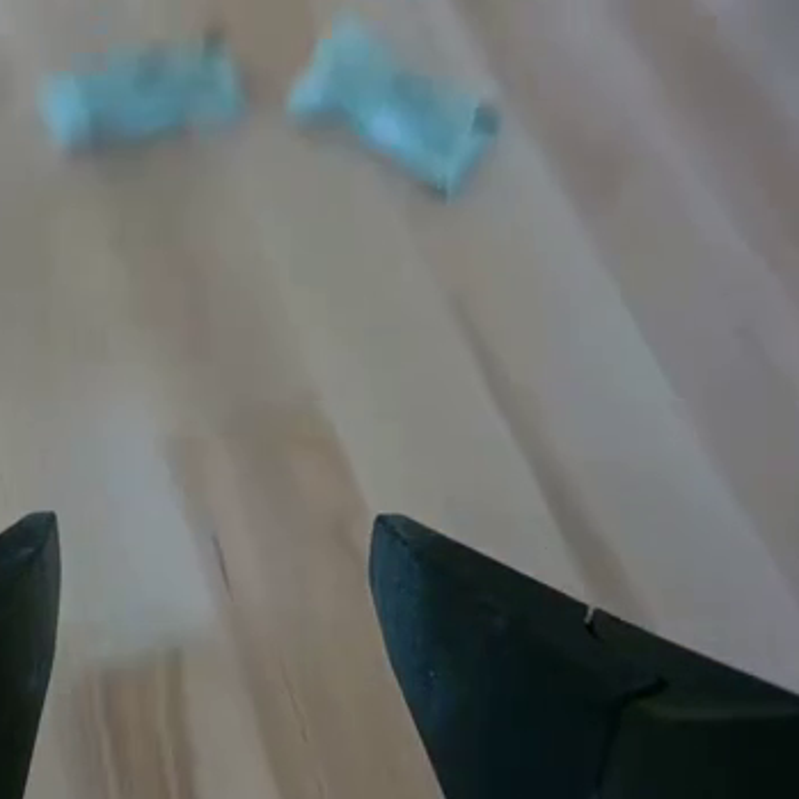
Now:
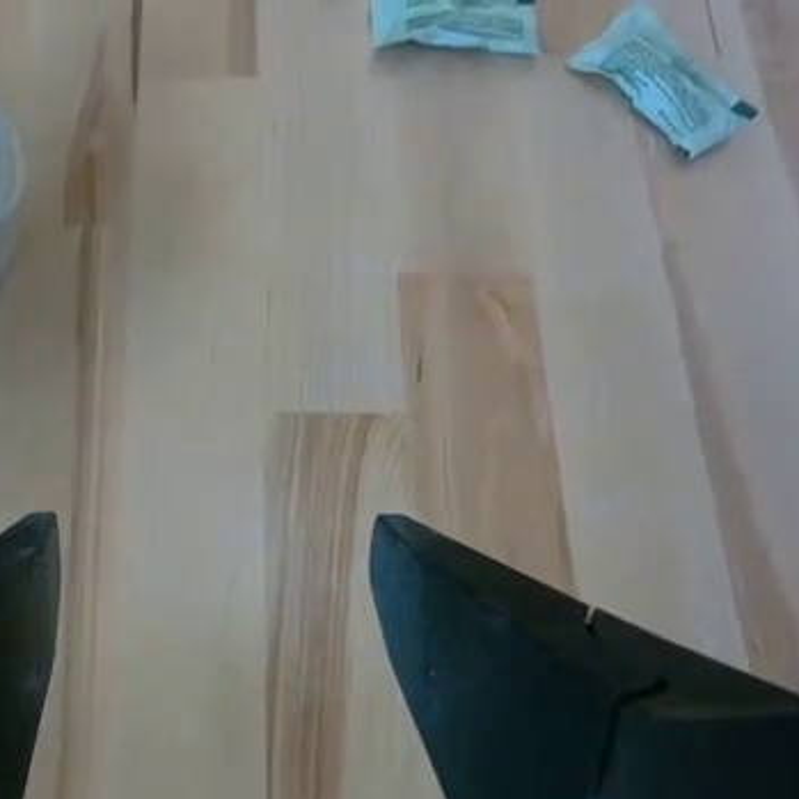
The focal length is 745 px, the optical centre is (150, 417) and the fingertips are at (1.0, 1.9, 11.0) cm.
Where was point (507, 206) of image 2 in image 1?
[266, 310]
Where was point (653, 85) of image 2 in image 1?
[382, 115]
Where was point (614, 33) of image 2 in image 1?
[322, 66]
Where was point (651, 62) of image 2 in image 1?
[372, 87]
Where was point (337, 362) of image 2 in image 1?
[119, 580]
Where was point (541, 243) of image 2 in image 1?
[315, 348]
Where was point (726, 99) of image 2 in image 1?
[464, 114]
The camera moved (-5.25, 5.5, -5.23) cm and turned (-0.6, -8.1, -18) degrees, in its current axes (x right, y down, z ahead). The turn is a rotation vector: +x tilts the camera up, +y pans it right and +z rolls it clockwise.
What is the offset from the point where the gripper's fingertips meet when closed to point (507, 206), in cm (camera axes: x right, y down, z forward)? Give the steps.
In image 1: (266, 310)
Lens distortion: small
Corrected for the turn = (266, 310) rotated by (0.6, 8.1, 18) degrees = (406, 358)
Disparity in y = 358 - 206 = 152 px
Pixels from centre = 358 - 417 = -59 px
Depth = (focal length × move down - pixels from centre × move ahead) / disparity = (745 × 5.5 - (-59) × (-5.23)) / 152 = (4097.5 - 308.57) / 152 = 3788.93 / 152 = 24.9 cm
Right of the camera ≈ 12.1 cm
Down from the camera ≈ -7.1 cm
From the fingertips = (right, down, depth) - fingertips = (12.1, -7.1, 24.9) - (1.0, 1.9, 11.0) = (11.1, -9.0, 13.9) cm
Between the fingers? no
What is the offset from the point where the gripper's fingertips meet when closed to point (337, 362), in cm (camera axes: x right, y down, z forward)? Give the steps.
In image 1: (119, 580)
Lens distortion: small
Corrected for the turn = (119, 580) rotated by (0.6, 8.1, 18) degrees = (175, 571)
Disparity in y = 571 - 362 = 209 px
Pixels from centre = 571 - 417 = 154 px
Depth = (focal length × move down - pixels from centre × move ahead) / disparity = (745 × 5.5 - 154 × (-5.23)) / 209 = (4097.5 - (-805.42)) / 209 = 4902.92 / 209 = 23.5 cm
Right of the camera = (x - centre x) × depth / focal length = (337 - 150) × 23.5 / 745 = 5.9 cm
Down from the camera = (y - centre y) × depth / focal length = (362 - 417) × 23.5 / 745 = -1.7 cm
From the fingertips = (right, down, depth) - fingertips = (5.9, -1.7, 23.5) - (1.0, 1.9, 11.0) = (4.9, -3.6, 12.5) cm
Between the fingers? no
